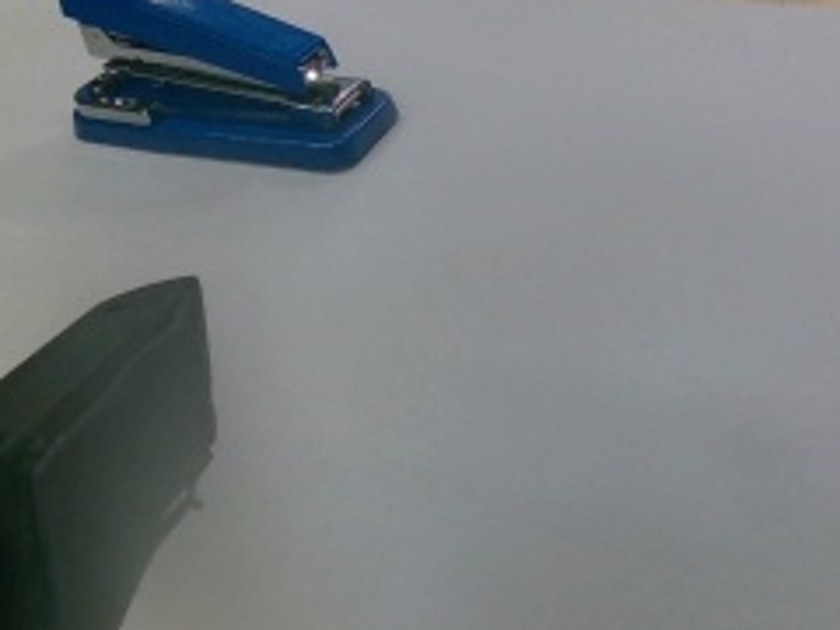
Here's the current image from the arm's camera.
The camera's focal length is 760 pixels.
Operator: What would a ruler say the blue stapler @ [218, 89] is, lengthwise?
(A) 45.5 cm
(B) 6.5 cm
(C) 23.8 cm
(D) 12.4 cm
Robot: D
Operator: I'm about to grab the blue stapler @ [218, 89]. How wide is it?
(A) 13.9 cm
(B) 5.6 cm
(C) 8.9 cm
(D) 21.8 cm
Robot: B
